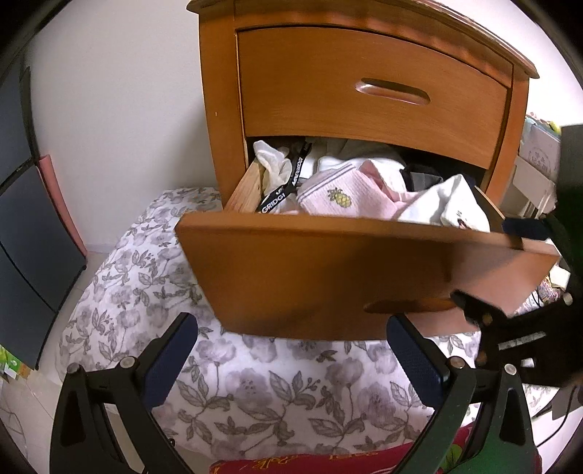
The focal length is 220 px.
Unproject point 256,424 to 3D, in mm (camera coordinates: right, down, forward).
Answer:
(-49, 246, 248)

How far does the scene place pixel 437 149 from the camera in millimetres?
240

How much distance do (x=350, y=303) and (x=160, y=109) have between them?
31.50 inches

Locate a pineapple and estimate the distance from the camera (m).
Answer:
[343, 198], 0.212 m

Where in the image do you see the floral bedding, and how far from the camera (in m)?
(254,393), 0.283 m

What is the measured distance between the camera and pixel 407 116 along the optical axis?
21.9 cm

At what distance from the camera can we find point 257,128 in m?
0.259

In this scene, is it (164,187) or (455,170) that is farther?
(164,187)

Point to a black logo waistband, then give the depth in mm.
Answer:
[280, 189], 277 mm

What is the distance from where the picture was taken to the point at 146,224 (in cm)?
58.7

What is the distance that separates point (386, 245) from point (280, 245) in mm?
65

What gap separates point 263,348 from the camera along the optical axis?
1.111 feet

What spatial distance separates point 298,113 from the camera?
0.791ft

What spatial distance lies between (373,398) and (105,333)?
521mm

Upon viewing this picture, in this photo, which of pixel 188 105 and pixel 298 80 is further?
pixel 188 105

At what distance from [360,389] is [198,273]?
0.287 meters

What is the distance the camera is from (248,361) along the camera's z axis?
32.2cm

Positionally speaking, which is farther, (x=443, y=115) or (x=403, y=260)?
(x=443, y=115)

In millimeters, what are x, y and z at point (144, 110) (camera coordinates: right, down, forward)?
(-514, -496, 541)

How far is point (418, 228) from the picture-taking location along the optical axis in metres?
0.124
